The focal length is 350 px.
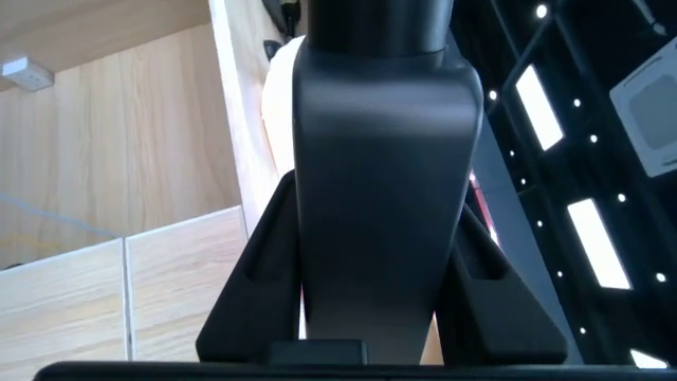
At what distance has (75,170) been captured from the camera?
3.313 feet

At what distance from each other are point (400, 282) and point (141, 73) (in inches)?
48.22

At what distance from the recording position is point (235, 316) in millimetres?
71

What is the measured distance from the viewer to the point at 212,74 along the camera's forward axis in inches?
39.74

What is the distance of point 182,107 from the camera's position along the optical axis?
100.1 centimetres

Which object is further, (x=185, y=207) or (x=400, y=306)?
(x=185, y=207)

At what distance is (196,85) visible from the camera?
1015 mm

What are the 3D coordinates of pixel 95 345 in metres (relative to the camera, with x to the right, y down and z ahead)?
(-0.230, 0.148, 0.329)

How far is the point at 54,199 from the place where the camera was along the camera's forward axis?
99.7 centimetres

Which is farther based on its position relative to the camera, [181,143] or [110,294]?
[181,143]

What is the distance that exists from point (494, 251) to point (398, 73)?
0.176 ft

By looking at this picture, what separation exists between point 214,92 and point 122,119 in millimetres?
299

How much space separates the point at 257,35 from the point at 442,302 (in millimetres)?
583

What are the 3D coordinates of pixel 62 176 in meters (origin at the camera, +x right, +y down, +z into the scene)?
(-0.806, -0.040, 1.014)

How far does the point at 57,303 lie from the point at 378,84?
16.93 inches

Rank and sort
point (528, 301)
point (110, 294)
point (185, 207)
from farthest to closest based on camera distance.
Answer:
1. point (185, 207)
2. point (110, 294)
3. point (528, 301)

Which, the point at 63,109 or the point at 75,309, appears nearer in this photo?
the point at 75,309

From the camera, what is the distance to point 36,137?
1.076 metres

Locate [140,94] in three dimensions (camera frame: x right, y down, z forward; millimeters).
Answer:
(-596, -287, 1044)

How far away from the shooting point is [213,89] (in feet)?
3.263

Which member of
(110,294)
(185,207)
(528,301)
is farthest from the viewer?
(185,207)

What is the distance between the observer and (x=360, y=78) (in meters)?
0.063

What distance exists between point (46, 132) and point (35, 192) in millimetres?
193
